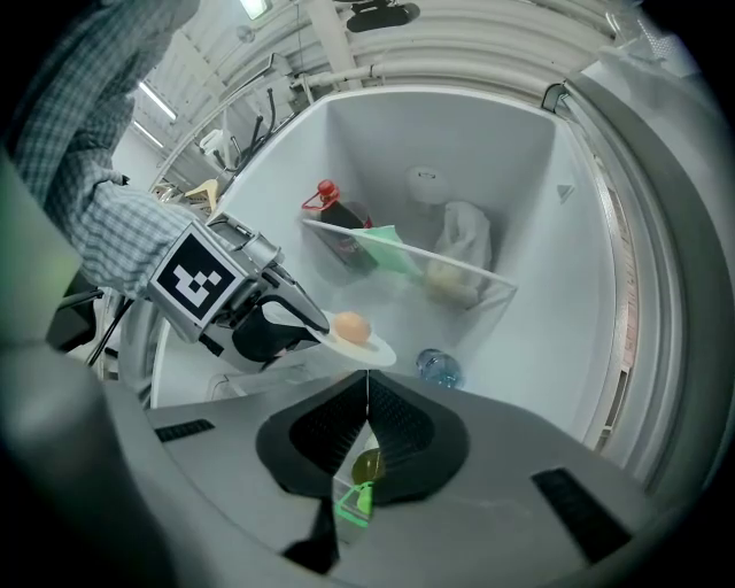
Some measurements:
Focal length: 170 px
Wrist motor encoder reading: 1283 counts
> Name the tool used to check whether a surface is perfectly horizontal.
A spirit level
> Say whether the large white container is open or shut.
Open
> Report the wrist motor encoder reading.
1283 counts
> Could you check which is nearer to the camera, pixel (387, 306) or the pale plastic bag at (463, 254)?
The pale plastic bag at (463, 254), I think.
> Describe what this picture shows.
A wrist camera looks into an open white container holding a dark bottle with a red cap, a pale plastic bag and other items, while another gripper with a square black-and-white marker holds a white dish with an egg-like object on it.
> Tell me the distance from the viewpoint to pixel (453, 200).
14.0 in.
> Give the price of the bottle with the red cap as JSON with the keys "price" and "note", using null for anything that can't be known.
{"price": null, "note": "The price can't be told from the photo."}
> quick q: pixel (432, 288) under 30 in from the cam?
Yep
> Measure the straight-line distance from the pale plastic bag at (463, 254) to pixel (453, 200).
I get 5.4 in.
